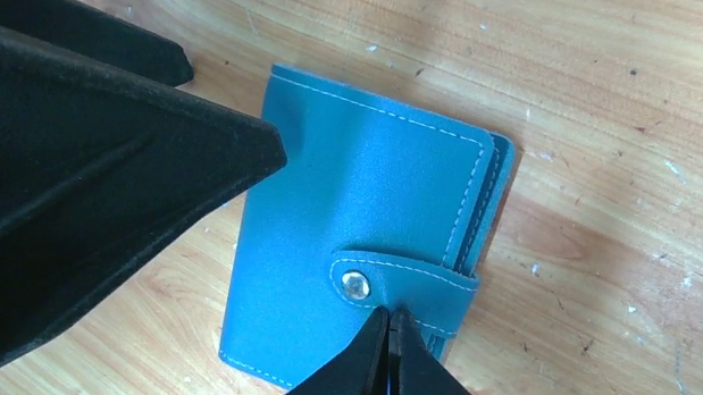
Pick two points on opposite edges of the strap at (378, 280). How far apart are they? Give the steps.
Physical size ≈ 4.6 cm
Edge pixels: (329, 264), (467, 310)
Apparent size = √((467 - 329)² + (310 - 264)²) = 145 px
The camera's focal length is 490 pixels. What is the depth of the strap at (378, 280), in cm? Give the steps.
Distance from the camera = focal length · physical size / apparent size = 490 · 4.6 / 145 = 15.5 cm
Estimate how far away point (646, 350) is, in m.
0.140
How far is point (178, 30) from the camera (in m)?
0.178
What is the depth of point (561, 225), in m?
0.142
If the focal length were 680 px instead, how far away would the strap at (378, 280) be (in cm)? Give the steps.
Distance from the camera = focal length · physical size / apparent size = 680 · 4.6 / 145 = 21.6 cm
